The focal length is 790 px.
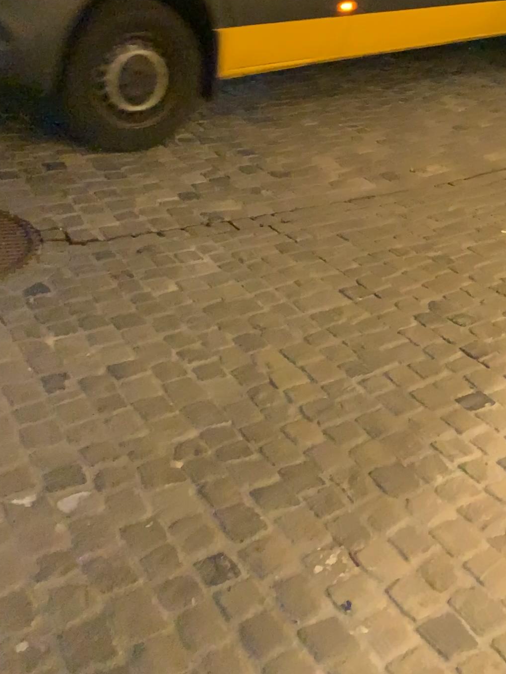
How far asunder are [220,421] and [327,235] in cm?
134

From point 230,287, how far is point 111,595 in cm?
136

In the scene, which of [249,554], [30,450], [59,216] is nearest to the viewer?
[249,554]

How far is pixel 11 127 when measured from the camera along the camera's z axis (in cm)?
382

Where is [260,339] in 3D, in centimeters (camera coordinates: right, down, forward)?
(2, 1, 242)

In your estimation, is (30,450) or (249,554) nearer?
(249,554)

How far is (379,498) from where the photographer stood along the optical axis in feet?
6.10

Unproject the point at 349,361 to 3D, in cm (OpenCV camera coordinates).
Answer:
(29, 7, 235)

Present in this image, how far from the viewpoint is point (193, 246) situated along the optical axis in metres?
2.98

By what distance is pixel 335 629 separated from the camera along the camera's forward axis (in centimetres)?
153

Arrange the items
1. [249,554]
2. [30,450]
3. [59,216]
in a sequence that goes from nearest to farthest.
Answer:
[249,554] → [30,450] → [59,216]

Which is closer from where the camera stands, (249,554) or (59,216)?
(249,554)

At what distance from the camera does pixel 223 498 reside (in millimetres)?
1808

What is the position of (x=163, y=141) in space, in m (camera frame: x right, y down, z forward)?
(-0.44, -0.97, 3.88)

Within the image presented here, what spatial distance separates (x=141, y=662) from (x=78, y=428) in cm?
69

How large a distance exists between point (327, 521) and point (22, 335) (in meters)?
1.09

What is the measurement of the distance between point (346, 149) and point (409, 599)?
292cm

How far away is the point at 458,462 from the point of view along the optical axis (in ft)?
6.56

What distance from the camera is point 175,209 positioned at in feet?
10.8

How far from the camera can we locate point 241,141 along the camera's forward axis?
4.02 metres

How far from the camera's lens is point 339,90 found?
16.1ft

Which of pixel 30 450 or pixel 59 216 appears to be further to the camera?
pixel 59 216

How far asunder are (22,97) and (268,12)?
1348 millimetres
